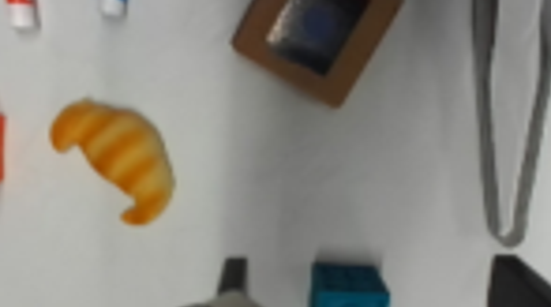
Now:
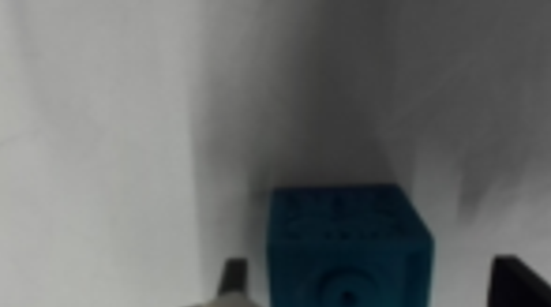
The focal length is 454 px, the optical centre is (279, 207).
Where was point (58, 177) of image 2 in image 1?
[204, 248]
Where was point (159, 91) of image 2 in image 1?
[262, 213]
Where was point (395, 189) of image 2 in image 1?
[372, 268]
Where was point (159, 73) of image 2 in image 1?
[264, 205]
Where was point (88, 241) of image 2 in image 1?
[211, 281]
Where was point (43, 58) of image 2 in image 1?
[211, 193]
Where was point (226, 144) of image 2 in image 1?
[290, 239]
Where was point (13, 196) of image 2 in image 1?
[178, 255]
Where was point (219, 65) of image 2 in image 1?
[292, 204]
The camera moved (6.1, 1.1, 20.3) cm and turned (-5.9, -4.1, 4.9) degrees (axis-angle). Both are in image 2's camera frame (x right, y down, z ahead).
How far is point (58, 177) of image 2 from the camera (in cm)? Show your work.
Match in image 1: (204, 248)
Lens distortion: small
Corrected for the turn = (204, 248) rotated by (5.9, 4.1, -4.9) degrees = (239, 206)
Shift in x = 239 - 58 = 181 px
Pixels from centre = 239 - 279 = -40 px
Depth = (focal length * move right - pixels from centre * move ahead) / shift = (454 * 6.1 - (-40) * 20.3) / 181 = (2769.4 - (-812)) / 181 = 3581.4 / 181 = 19.8 cm
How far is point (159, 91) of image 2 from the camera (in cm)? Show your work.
Match in image 1: (262, 213)
Lens distortion: small
Corrected for the turn = (262, 213) rotated by (5.9, 4.1, -4.9) degrees = (293, 166)
Shift in x = 293 - 159 = 134 px
Pixels from centre = 293 - 279 = 14 px
Depth = (focal length * move right - pixels from centre * move ahead) / shift = (454 * 6.1 - 14 * 20.3) / 134 = (2769.4 - 284.2) / 134 = 2485.2 / 134 = 18.5 cm
